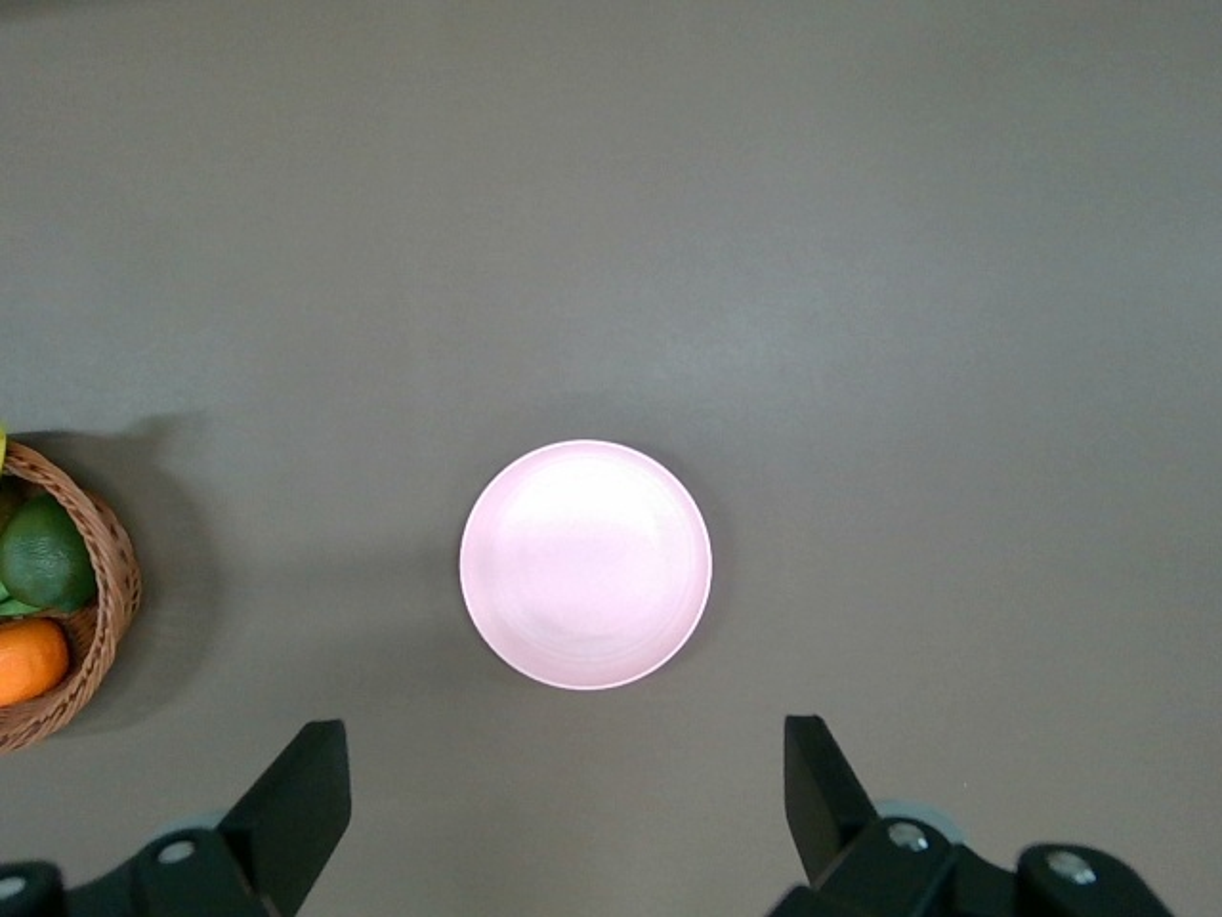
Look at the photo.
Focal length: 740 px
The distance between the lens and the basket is 57.6 centimetres.
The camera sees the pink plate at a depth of 59.7 centimetres.
